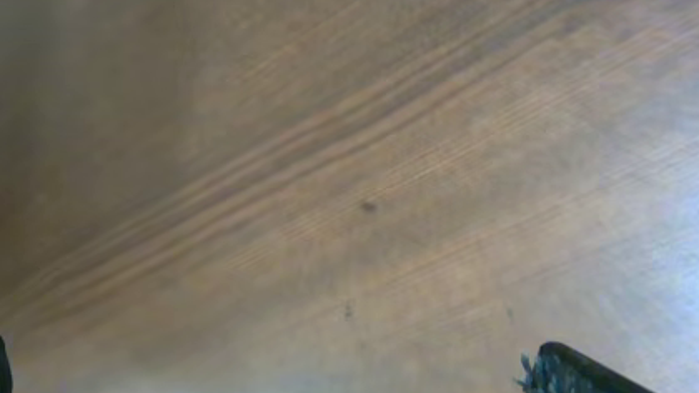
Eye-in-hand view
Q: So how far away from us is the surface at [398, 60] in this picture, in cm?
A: 27.9 cm
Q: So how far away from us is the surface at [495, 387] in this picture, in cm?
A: 30.2 cm
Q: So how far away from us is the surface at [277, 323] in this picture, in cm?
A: 32.1 cm
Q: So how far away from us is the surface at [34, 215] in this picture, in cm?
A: 34.5 cm
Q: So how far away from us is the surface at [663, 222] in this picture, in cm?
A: 27.1 cm
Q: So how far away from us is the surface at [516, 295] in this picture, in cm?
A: 29.1 cm
